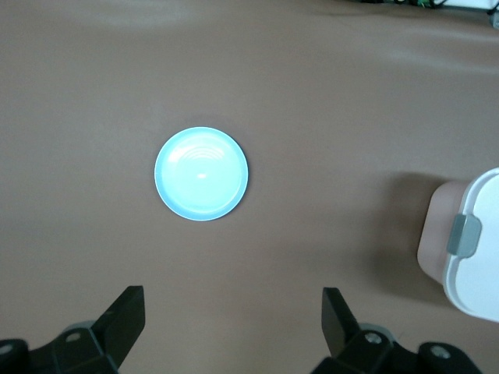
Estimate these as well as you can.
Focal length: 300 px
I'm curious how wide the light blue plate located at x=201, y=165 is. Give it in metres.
About 0.185 m
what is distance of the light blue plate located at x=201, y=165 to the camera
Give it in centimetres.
About 60.8 cm
